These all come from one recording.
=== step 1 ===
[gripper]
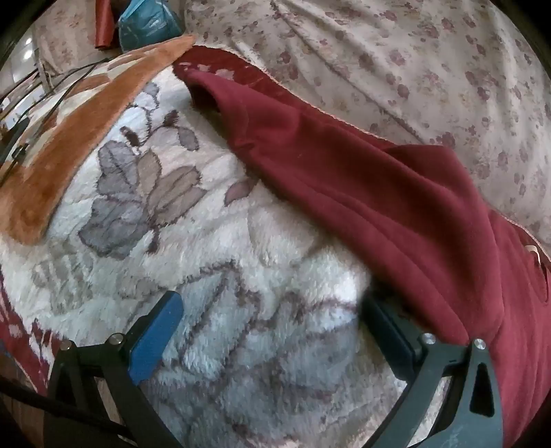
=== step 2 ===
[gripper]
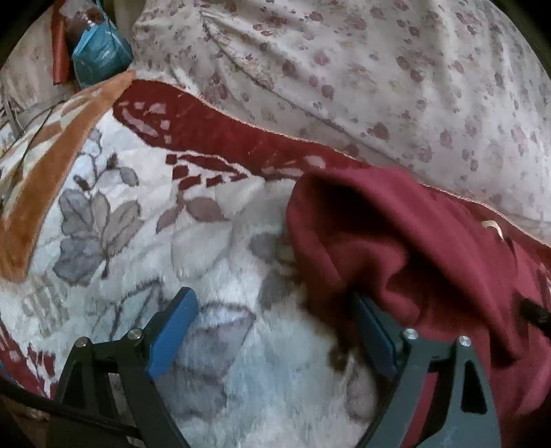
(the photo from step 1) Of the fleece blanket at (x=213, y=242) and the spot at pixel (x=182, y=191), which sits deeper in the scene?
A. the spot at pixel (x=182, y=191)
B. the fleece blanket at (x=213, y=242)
A. the spot at pixel (x=182, y=191)
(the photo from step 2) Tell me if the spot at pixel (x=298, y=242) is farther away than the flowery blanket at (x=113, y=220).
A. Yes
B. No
B. No
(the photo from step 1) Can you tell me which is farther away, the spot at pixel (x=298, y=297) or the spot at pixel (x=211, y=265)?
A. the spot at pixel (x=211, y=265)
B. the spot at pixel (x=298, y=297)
A. the spot at pixel (x=211, y=265)
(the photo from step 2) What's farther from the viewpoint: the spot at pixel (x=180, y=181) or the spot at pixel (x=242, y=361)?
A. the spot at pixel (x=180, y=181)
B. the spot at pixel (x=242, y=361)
A. the spot at pixel (x=180, y=181)
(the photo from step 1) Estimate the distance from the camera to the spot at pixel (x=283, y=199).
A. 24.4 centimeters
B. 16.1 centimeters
B. 16.1 centimeters
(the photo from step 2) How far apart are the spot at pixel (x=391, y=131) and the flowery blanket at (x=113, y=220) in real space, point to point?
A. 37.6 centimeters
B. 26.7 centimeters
A. 37.6 centimeters
